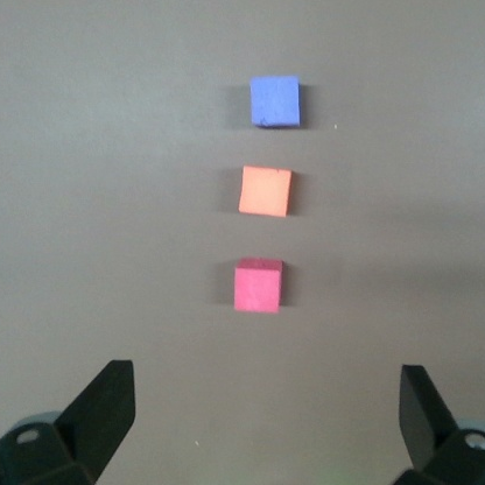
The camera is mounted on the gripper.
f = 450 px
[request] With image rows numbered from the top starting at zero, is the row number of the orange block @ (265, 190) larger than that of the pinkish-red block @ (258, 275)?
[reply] No.
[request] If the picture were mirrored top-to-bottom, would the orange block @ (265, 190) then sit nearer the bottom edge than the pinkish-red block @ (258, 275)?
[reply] Yes.
